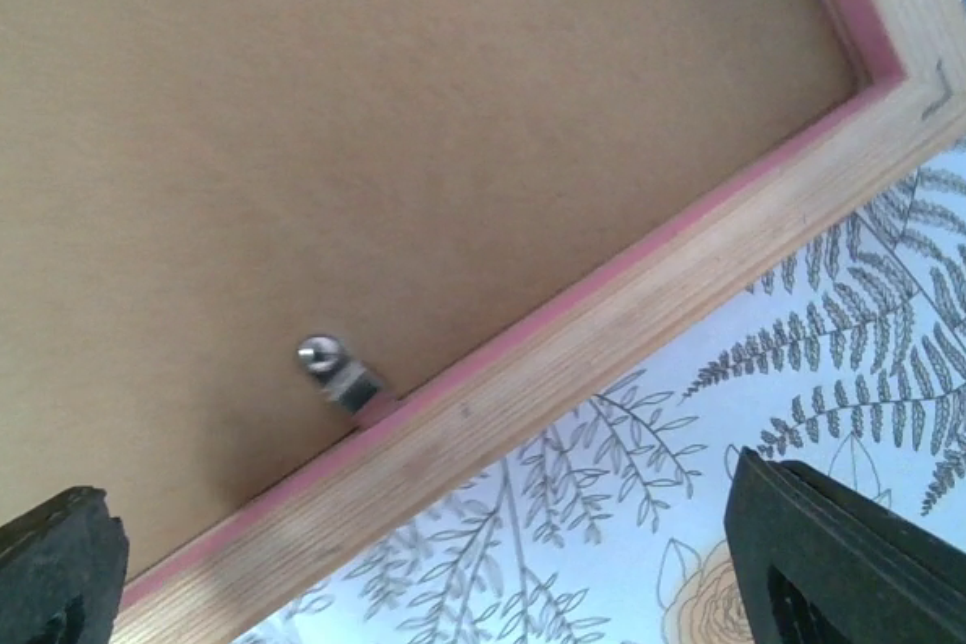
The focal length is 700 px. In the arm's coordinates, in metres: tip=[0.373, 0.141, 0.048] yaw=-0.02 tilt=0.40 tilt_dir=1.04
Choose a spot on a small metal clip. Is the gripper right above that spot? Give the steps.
Small metal clip: at (340, 373)
Where the gripper would land: (396, 456)
Gap right in the picture ≈ -0.009 m
Gap up in the picture ≈ 0.013 m
Picture right, in the arm's axes = (cos(yaw), sin(yaw)) = (cos(-0.02), sin(-0.02)) = (1.000, -0.020)
Picture up, in the arm's axes = (-sin(yaw), cos(yaw)) = (0.020, 1.000)
Move = gap right × picture right + gap up × picture up = -0.009 × (1.000, -0.020) + 0.013 × (0.020, 1.000) = (-0.009, 0.013) m
Goal = tip + move = (0.373, 0.141) + (-0.009, 0.013) = (0.364, 0.154) m
Length of the move = √((-0.009)² + 0.013²) = 0.016 m
Lined up (within 0.02 m)? 0.016 < 0.02, so yes
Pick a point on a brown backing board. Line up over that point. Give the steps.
Brown backing board: at (153, 127)
Where the gripper would land: (396, 456)
Gap right in the picture ≈ -0.039 m
Gap up in the picture ≈ 0.057 m
Picture right, in the arm's axes = (cos(yaw), sin(yaw)) = (cos(-0.02), sin(-0.02)) = (1.000, -0.020)
Picture up, in the arm's axes = (-sin(yaw), cos(yaw)) = (0.020, 1.000)
Move = gap right × picture right + gap up × picture up = -0.039 × (1.000, -0.020) + 0.057 × (0.020, 1.000) = (-0.038, 0.058) m
Goal = tip + move = (0.373, 0.141) + (-0.038, 0.058) = (0.335, 0.199) m
Length of the move = √((-0.038)² + 0.058²) = 0.069 m
Lined up already (within 0.02 m)? 0.069 ≥ 0.02, so no
